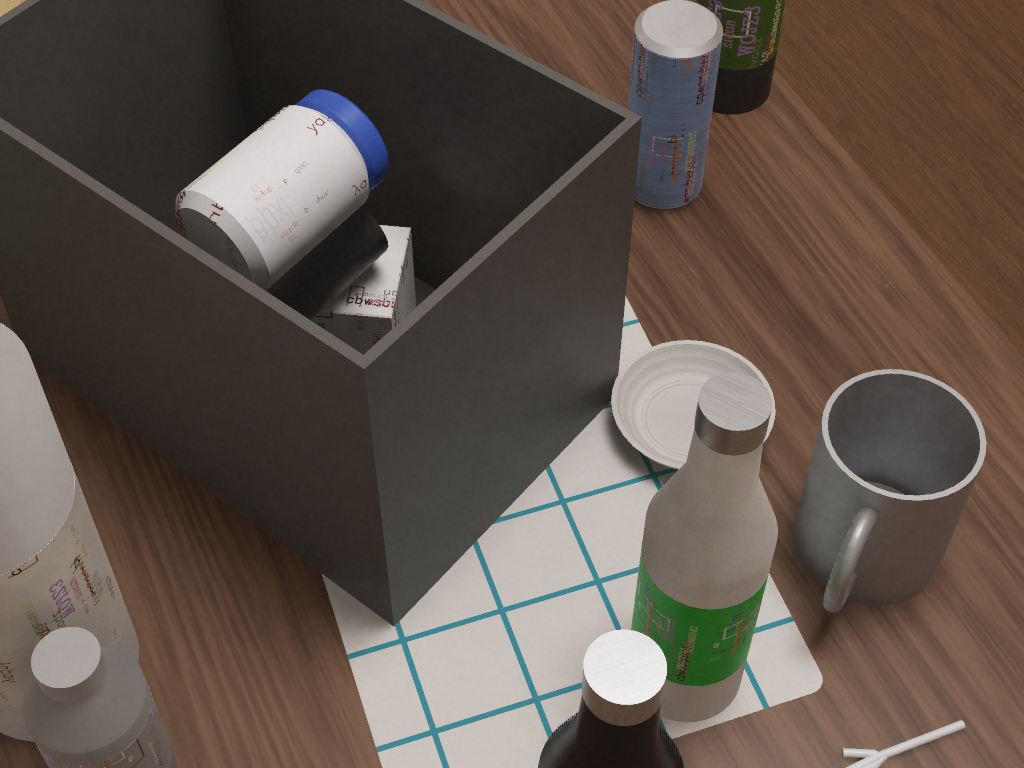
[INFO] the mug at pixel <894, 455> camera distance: 858 millimetres
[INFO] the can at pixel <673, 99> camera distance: 940 millimetres
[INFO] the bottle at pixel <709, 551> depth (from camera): 677 millimetres
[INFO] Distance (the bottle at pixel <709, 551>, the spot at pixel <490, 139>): 275 millimetres
